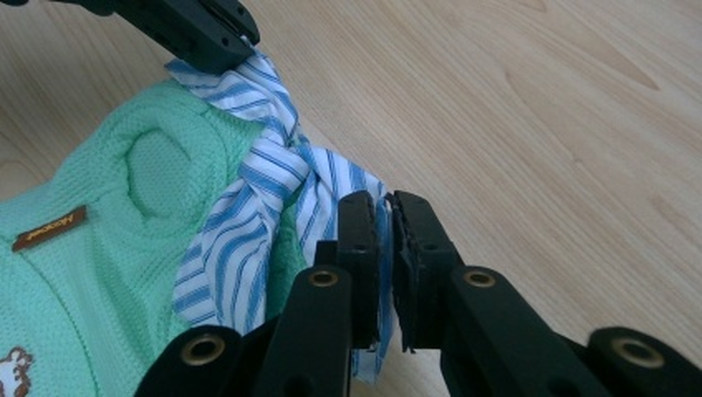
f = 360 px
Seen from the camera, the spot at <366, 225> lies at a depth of 8 cm.
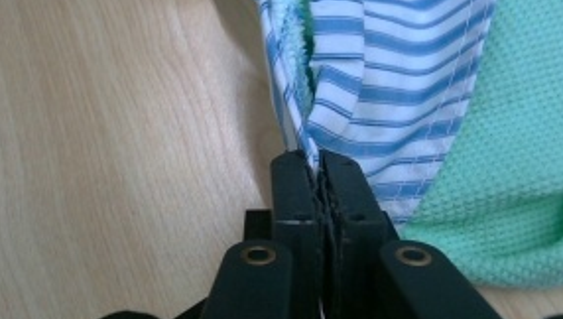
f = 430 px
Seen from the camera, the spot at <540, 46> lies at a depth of 14 cm.
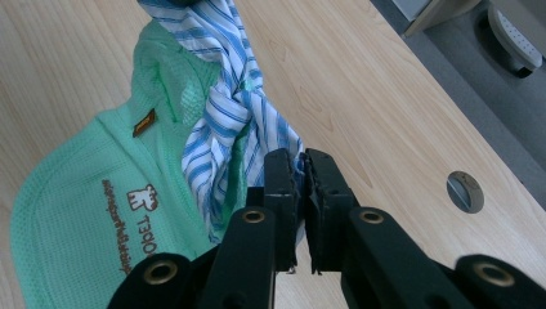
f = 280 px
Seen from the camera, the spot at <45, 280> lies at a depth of 19 cm.
